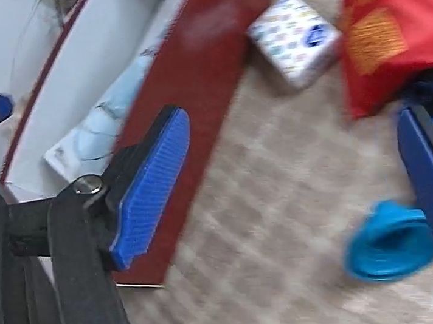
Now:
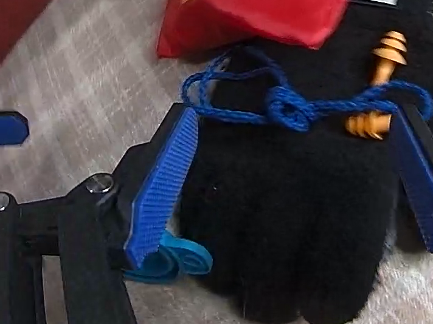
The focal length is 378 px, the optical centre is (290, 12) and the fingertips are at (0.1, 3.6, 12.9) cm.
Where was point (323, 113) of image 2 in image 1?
out of view
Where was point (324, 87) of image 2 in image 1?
out of view
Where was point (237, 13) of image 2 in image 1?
[414, 60]
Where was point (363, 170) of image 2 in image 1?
out of view
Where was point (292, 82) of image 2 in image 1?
out of view
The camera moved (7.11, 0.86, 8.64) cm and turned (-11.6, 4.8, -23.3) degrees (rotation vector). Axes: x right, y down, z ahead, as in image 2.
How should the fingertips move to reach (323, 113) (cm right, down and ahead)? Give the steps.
Same point in image 1: out of view, so can't triangulate
Estimated depth: about 15.2 cm
Right of the camera: about 1.4 cm
Down from the camera: about 4.2 cm
Offset = (right, down, depth) - fingertips = (1.4, 4.2, 15.2) - (0.1, 3.6, 12.9) = (1.3, 0.6, 2.3) cm
Between the fingers? no
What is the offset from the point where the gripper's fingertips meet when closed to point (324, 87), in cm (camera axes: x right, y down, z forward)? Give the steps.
Same point in image 1: out of view, so can't triangulate
Estimated depth: about 16.1 cm
Right of the camera = (x - centre x) * depth / focal length = (324 - 290) * 16.1 / 378 = 1.4 cm
Down from the camera = (y - centre y) * depth / focal length = (87 - 12) * 16.1 / 378 = 3.2 cm
Offset = (right, down, depth) - fingertips = (1.4, 3.2, 16.1) - (0.1, 3.6, 12.9) = (1.3, -0.4, 3.2) cm
Between the fingers? no
